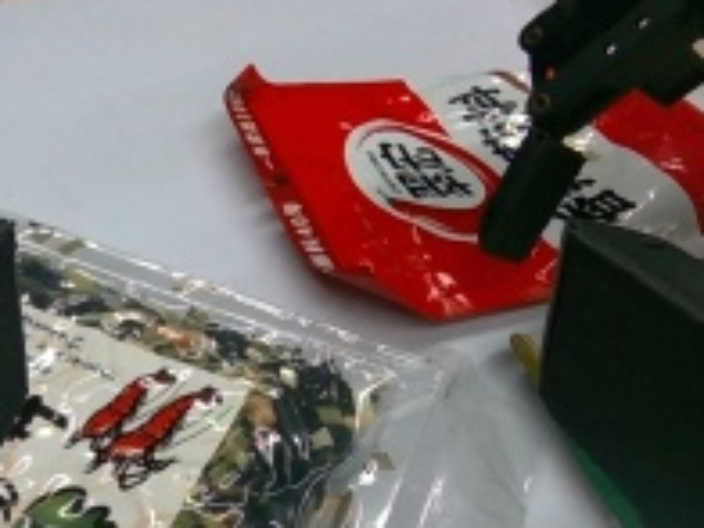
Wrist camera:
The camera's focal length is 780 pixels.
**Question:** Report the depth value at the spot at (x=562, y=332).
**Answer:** I'd say 0.106 m.

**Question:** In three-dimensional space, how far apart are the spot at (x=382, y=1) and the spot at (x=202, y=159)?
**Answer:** Approximately 0.206 m.

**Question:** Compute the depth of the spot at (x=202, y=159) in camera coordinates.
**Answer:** Close to 0.333 m.

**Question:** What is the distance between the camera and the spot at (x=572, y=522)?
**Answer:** 0.223 m or so.

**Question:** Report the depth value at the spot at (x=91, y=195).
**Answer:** Looks like 0.303 m.

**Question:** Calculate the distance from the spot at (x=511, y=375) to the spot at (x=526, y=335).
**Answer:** 0.014 m or so.

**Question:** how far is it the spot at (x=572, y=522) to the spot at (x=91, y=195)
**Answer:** Close to 0.208 m.

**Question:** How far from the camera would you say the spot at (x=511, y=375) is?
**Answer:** It's roughly 0.262 m from the lens.

